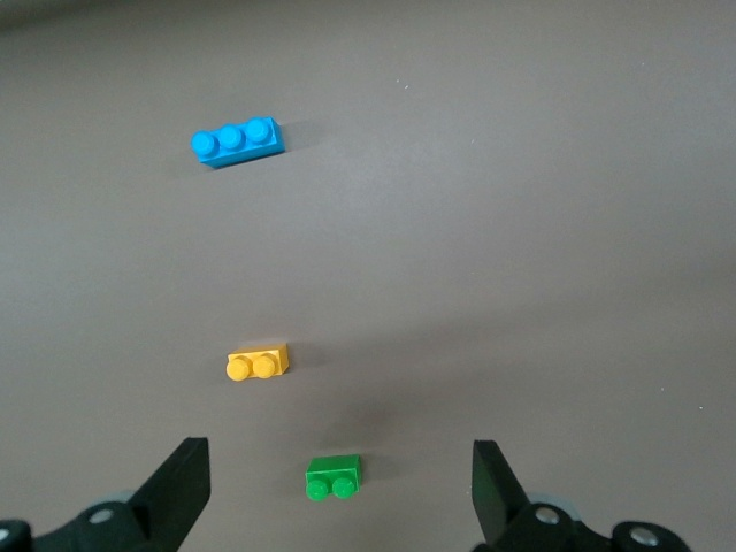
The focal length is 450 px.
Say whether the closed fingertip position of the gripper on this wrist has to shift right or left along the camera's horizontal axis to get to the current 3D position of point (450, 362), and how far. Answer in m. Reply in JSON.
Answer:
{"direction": "right", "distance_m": 0.108}

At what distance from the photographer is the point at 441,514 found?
0.57m

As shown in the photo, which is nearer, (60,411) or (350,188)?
(350,188)

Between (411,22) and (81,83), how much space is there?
409mm

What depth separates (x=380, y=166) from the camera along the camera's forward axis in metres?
0.54

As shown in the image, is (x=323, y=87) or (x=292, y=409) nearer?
(x=323, y=87)

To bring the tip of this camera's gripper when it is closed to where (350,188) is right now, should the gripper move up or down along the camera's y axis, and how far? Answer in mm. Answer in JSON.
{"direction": "up", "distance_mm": 175}

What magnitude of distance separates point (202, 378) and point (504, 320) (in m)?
0.39

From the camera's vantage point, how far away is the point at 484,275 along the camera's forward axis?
543 mm

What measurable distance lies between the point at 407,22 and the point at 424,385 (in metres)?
0.44

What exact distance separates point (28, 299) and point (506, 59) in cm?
67.0

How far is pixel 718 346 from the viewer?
53.6cm

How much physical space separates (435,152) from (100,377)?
516 millimetres

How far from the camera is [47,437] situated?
0.59 m

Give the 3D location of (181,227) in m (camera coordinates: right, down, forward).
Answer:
(-0.238, -0.067, 0.556)

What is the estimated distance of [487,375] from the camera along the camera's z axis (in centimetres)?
55.4

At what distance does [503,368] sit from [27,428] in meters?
0.63

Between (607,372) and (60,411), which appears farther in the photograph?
(60,411)

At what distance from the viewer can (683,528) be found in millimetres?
559

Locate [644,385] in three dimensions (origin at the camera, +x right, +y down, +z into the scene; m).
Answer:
(0.337, 0.129, 0.545)

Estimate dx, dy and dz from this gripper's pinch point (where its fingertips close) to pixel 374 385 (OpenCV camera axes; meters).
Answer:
(0.014, 0.070, 0.397)

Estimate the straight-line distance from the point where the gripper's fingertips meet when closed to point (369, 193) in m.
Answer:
0.41

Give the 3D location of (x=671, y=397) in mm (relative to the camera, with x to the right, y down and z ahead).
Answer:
(369, 144, 545)

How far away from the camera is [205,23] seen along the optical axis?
1.740 feet

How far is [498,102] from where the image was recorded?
0.52 m
